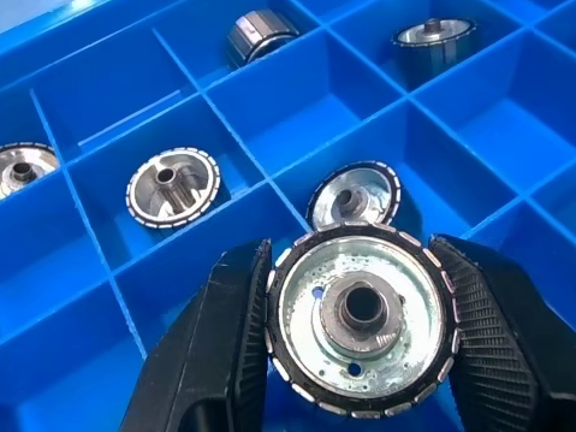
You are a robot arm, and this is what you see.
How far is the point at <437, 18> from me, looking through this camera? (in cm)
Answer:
Roughly 19.7 centimeters.
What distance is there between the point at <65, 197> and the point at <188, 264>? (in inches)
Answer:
~2.2 inches
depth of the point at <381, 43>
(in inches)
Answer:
About 8.1 inches from the camera.
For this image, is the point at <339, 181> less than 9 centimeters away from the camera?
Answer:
no
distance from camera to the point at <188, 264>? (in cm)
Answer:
Depth: 15.8 centimeters.
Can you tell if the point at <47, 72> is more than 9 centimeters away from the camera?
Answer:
yes
